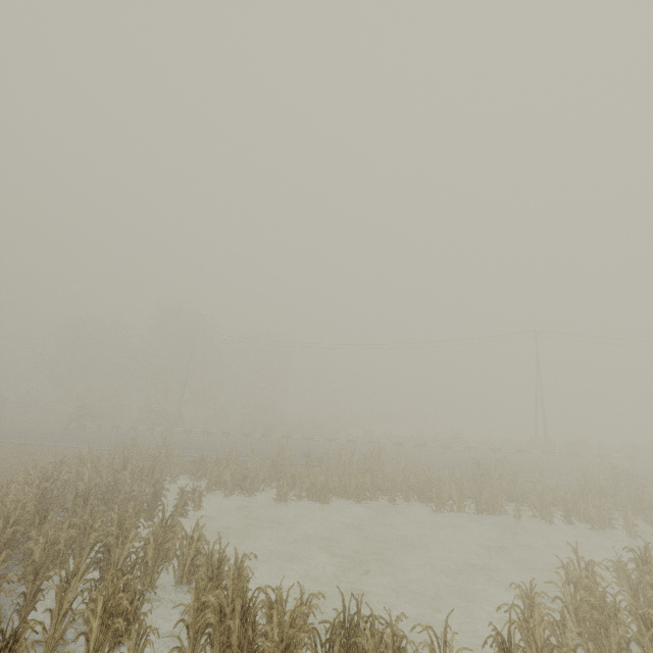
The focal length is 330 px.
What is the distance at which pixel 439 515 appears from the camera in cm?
1489

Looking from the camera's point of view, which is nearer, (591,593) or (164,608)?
(591,593)

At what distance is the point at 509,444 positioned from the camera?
95.6 feet

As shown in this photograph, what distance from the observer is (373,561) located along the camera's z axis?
11.3m

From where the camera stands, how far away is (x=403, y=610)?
8805 millimetres

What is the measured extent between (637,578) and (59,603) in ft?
40.5

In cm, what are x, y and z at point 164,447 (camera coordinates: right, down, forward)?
(-979, 732, 1977)

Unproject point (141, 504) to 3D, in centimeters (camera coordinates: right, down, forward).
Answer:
(-718, 690, 1266)

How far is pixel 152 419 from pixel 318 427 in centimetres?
1982

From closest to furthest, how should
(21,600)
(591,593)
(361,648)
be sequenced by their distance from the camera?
(361,648)
(591,593)
(21,600)

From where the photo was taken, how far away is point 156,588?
8977 mm

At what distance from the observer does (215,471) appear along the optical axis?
714 inches

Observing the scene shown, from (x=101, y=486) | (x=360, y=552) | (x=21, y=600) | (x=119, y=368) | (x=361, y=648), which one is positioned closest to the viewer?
(x=361, y=648)

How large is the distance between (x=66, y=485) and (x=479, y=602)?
51.5 feet

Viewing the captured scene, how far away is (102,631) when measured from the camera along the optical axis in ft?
18.1

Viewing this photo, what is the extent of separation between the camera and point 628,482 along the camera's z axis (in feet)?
53.4

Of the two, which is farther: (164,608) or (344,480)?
(344,480)

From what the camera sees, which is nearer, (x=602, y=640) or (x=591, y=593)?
(x=602, y=640)
